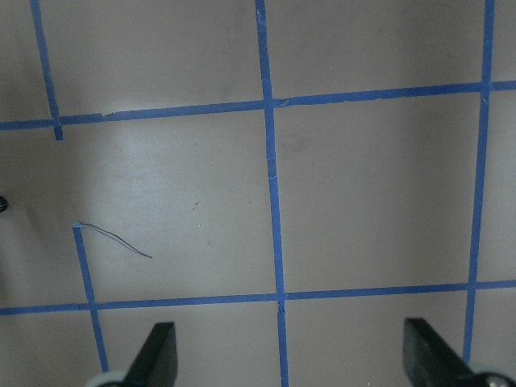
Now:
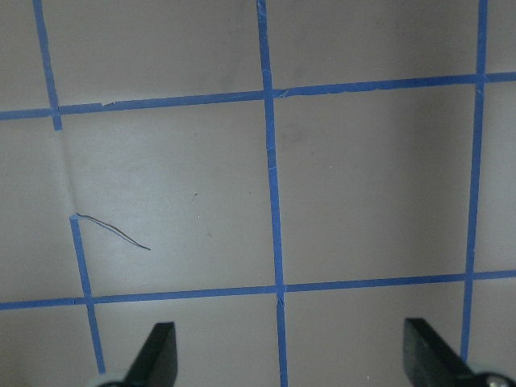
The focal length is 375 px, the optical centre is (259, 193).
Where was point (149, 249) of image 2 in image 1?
[151, 257]
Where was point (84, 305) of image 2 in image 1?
[88, 311]
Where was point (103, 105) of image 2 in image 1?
[103, 115]
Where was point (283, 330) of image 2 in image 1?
[284, 337]
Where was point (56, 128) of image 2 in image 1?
[57, 138]
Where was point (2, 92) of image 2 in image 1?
[4, 103]
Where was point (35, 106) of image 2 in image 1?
[36, 117]
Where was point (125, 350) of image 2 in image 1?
[128, 354]
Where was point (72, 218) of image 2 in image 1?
[74, 227]
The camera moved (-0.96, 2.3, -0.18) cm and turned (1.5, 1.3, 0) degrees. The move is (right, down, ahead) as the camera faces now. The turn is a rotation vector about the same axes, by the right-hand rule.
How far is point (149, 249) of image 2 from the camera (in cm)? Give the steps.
Same point in image 1: (151, 257)
Lens distortion: small
With the camera's turn undone = (151, 257) rotated by (-1.5, -1.3, 0) degrees = (141, 268)
Parallax in y = 268 - 249 = 19 px
Pixels from centre = 268 - 193 = 75 px
Depth = (focal length × move down - pixels from centre × move ahead) / parallax = (375 × 2.3 - 75 × (-0.18)) / 19 = (862.5 - (-13.5)) / 19 = 876 / 19 = 46.1 cm
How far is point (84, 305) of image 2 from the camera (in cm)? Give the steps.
Same point in image 1: (88, 311)
Lens distortion: small
With the camera's turn undone = (88, 311) rotated by (-1.5, -1.3, 0) degrees = (76, 323)
Parallax in y = 323 - 305 = 18 px
Pixels from centre = 323 - 193 = 130 px
Depth = (focal length × move down - pixels from centre × move ahead) / parallax = (375 × 2.3 - 130 × (-0.18)) / 18 = (862.5 - (-23.4)) / 18 = 885.9 / 18 = 49.2 cm
